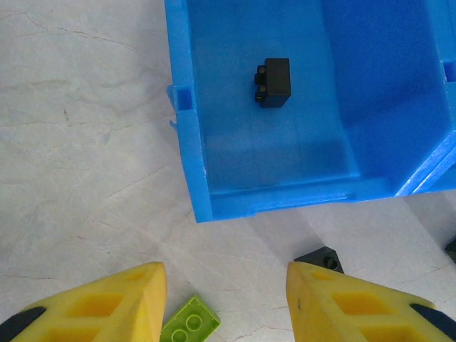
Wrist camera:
**For the black lego at [274, 82] to have a larger x coordinate than the lime lego at [189, 324], which way must the x-axis increase across the image: left or right?**
right

**If you numbered the lime lego at [189, 324] and the black lego at [274, 82] from left to right, which would get number 1: the lime lego at [189, 324] or the black lego at [274, 82]?**
the lime lego

**Suppose the image is mirrored top-to-bottom; is the lime lego at [189, 324] then positioned higher in it than the black lego at [274, 82]?**
yes

